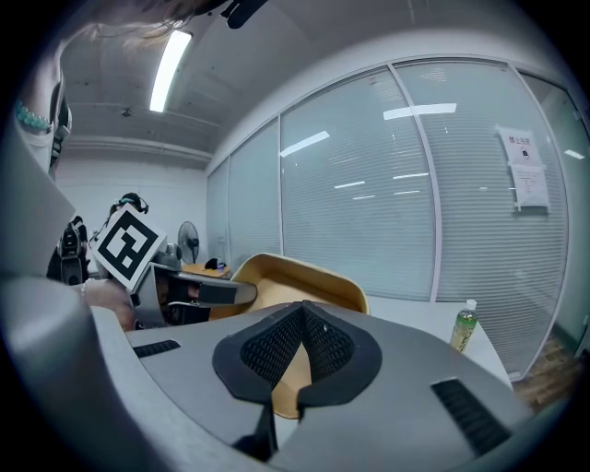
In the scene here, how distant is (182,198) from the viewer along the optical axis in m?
2.21

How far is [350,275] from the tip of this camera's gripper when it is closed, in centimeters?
83.6

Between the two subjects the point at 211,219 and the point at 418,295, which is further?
the point at 211,219

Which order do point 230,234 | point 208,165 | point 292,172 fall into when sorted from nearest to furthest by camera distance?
point 292,172 < point 230,234 < point 208,165

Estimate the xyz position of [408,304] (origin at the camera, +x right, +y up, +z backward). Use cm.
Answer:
(57.8, -37.0, -58.6)

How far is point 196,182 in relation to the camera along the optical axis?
2380 mm

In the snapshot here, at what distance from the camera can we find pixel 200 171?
2.42 metres

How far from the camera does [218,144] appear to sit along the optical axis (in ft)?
6.88

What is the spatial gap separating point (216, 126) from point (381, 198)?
284.0 centimetres

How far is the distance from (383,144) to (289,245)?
981 millimetres

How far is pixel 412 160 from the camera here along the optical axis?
0.59 meters

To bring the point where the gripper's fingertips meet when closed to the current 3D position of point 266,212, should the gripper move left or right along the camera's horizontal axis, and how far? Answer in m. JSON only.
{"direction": "left", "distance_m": 0.317}

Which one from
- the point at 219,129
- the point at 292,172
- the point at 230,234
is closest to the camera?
the point at 292,172

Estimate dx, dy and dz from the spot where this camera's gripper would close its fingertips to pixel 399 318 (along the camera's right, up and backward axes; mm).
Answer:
(457, -325, -391)

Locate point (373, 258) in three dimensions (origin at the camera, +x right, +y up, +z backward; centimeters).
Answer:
(43.1, -13.7, -75.9)

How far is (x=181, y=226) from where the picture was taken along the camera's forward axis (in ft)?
7.00

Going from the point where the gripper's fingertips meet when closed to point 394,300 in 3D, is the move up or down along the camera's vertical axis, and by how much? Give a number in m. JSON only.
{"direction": "down", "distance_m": 0.318}

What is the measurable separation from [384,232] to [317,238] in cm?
44.6

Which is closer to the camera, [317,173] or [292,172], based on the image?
[317,173]

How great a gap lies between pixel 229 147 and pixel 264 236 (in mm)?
1653

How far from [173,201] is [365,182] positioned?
3.16 metres

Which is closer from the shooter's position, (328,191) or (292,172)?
(328,191)

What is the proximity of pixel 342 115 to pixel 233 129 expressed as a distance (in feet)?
6.03

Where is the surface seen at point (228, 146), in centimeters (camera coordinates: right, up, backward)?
(-115.2, 142.4, -184.9)

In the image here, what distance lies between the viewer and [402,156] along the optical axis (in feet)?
2.03

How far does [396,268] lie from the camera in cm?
67.9

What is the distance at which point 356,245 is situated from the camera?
0.82 meters
